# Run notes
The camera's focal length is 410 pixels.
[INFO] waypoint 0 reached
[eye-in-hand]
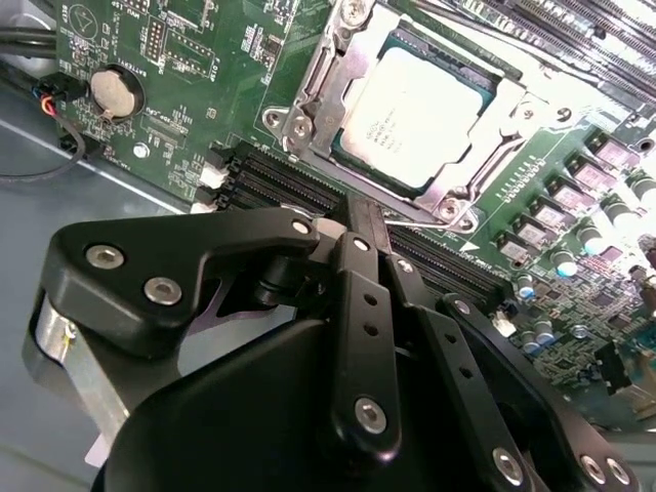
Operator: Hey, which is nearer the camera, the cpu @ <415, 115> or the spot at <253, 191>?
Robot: The cpu @ <415, 115>.
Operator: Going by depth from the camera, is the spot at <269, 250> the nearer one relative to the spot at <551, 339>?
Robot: Yes.
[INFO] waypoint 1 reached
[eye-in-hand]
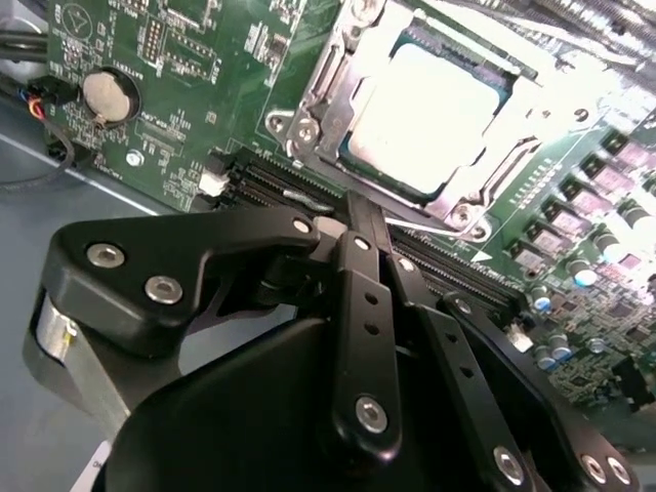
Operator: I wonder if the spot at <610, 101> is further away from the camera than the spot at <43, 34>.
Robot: No.
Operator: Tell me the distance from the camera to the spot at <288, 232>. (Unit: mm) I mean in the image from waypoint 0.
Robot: Roughly 110 mm.
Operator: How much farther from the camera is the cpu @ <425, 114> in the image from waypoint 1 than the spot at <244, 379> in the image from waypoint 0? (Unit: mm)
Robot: 73 mm.
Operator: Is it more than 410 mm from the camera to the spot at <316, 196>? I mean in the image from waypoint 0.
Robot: No.
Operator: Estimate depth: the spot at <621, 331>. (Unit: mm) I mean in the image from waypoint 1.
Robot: Roughly 186 mm.
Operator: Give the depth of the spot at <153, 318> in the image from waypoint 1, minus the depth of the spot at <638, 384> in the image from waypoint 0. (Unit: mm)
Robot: -114 mm.
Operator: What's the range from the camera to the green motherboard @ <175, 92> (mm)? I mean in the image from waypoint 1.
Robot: Roughly 164 mm.
